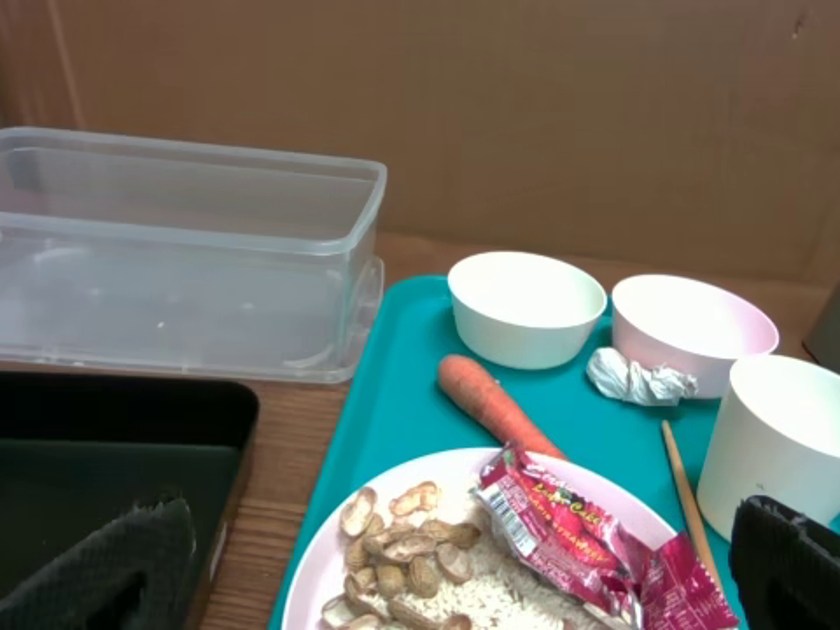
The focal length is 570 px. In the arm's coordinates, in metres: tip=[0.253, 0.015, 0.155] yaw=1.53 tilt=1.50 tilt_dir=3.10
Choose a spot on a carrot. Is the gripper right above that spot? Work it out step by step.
Carrot: pixel (468, 384)
Spot straight below the gripper: below the image
Error right in the image ~ 0.018 m
Error up in the image ~ 0.222 m
Image right, in the arm's axes = (cos(yaw), sin(yaw)) = (cos(1.53), sin(1.53)) = (0.041, 0.999)
Image up, in the arm's axes = (-sin(yaw), cos(yaw)) = (-0.999, 0.041)
Move = error right * image right + error up * image up = 0.018 * (0.041, 0.999) + 0.222 * (-0.999, 0.041) = (-0.221, 0.027) m
Target = tip + move = (0.253, 0.015) + (-0.221, 0.027) = (0.032, 0.042) m
Distance to move = sqrt((-0.221)**2 + 0.027**2) = 0.223 m
Lined up (within 0.02 m)? 0.223 >= 0.02, so no
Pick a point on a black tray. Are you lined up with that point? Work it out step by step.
Black tray: pixel (39, 452)
Spot straight below the gripper: below the image
Error right in the image ~ -0.212 m
Error up in the image ~ 0.159 m
Image right, in the arm's axes = (cos(yaw), sin(yaw)) = (cos(1.53), sin(1.53)) = (0.041, 0.999)
Image up, in the arm's axes = (-sin(yaw), cos(yaw)) = (-0.999, 0.041)
Move = error right * image right + error up * image up = -0.212 * (0.041, 0.999) + 0.159 * (-0.999, 0.041) = (-0.168, -0.205) m
Target = tip + move = (0.253, 0.015) + (-0.168, -0.205) = (0.085, -0.190) m
Distance to move = sqrt((-0.168)**2 + (-0.205)**2) = 0.265 m
Lined up (within 0.02 m)? 0.265 >= 0.02, so no
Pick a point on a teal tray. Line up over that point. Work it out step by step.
Teal tray: pixel (604, 431)
Spot straight below the gripper: below the image
Error right in the image ~ 0.109 m
Error up in the image ~ 0.215 m
Image right, in the arm's axes = (cos(yaw), sin(yaw)) = (cos(1.53), sin(1.53)) = (0.041, 0.999)
Image up, in the arm's axes = (-sin(yaw), cos(yaw)) = (-0.999, 0.041)
Move = error right * image right + error up * image up = 0.109 * (0.041, 0.999) + 0.215 * (-0.999, 0.041) = (-0.210, 0.118) m
Target = tip + move = (0.253, 0.015) + (-0.210, 0.118) = (0.043, 0.133) m
Distance to move = sqrt((-0.210)**2 + 0.118**2) = 0.241 m
Lined up to begin with (within 0.02 m)? 0.241 >= 0.02, so no
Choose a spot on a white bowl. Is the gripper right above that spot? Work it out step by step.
White bowl: pixel (529, 300)
Spot straight below the gripper: below the image
Error right in the image ~ 0.069 m
Error up in the image ~ 0.347 m
Image right, in the arm's axes = (cos(yaw), sin(yaw)) = (cos(1.53), sin(1.53)) = (0.041, 0.999)
Image up, in the arm's axes = (-sin(yaw), cos(yaw)) = (-0.999, 0.041)
Move = error right * image right + error up * image up = 0.069 * (0.041, 0.999) + 0.347 * (-0.999, 0.041) = (-0.344, 0.083) m
Target = tip + move = (0.253, 0.015) + (-0.344, 0.083) = (-0.091, 0.098) m
Distance to move = sqrt((-0.344)**2 + 0.083**2) = 0.354 m
Lined up (within 0.02 m)? 0.354 >= 0.02, so no
